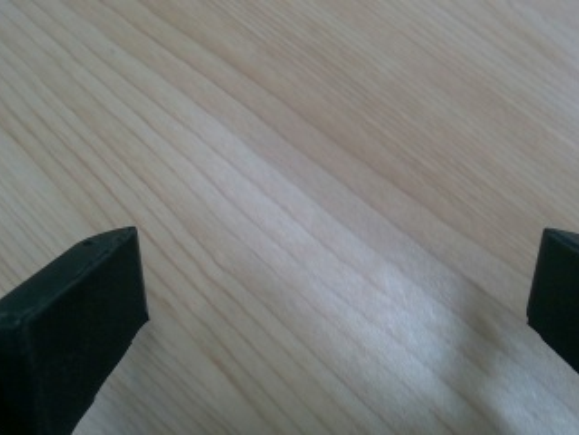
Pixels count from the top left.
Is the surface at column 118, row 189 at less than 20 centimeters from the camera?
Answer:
Yes
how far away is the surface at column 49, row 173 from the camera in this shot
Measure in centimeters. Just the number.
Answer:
13.4
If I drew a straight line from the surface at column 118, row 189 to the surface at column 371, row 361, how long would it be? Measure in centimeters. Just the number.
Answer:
9.5
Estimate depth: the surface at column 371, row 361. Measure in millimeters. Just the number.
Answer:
104
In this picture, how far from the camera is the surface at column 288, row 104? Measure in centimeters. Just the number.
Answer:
14.1
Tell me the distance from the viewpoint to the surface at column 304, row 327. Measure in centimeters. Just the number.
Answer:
10.9
